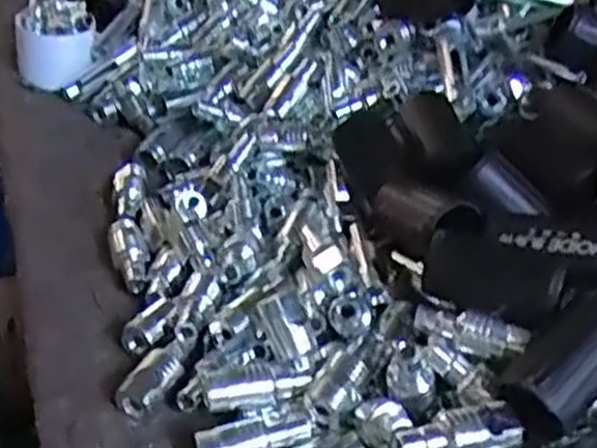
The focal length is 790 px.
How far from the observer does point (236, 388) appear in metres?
0.359

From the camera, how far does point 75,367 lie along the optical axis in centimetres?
39.2

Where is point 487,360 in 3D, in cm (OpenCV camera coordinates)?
(8.4, 6.1, 35.3)

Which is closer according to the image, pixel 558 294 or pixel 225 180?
pixel 558 294

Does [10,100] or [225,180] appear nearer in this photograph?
[225,180]

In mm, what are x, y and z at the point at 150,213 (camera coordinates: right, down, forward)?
(-94, -7, 498)

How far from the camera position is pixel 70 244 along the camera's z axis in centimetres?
48.7

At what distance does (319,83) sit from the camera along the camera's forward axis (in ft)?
1.794

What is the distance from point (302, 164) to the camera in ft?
1.718

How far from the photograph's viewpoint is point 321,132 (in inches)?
20.21

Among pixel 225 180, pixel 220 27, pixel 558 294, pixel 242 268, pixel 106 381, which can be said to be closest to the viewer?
pixel 558 294

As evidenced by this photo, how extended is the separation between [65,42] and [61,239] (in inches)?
8.60

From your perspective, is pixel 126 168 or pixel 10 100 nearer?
pixel 126 168

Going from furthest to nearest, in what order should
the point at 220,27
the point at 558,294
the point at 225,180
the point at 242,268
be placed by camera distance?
1. the point at 220,27
2. the point at 225,180
3. the point at 242,268
4. the point at 558,294

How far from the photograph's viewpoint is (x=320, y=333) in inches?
15.61

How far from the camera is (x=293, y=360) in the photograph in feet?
1.235

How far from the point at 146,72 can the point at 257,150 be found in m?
0.143

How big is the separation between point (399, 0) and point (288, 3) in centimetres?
11.6

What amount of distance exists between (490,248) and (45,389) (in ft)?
0.752

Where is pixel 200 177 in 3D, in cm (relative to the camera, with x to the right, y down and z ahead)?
(-6.6, -3.1, 52.6)

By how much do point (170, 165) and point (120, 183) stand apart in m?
0.046

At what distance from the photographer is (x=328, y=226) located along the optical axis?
0.445m

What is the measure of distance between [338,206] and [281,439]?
0.159 m
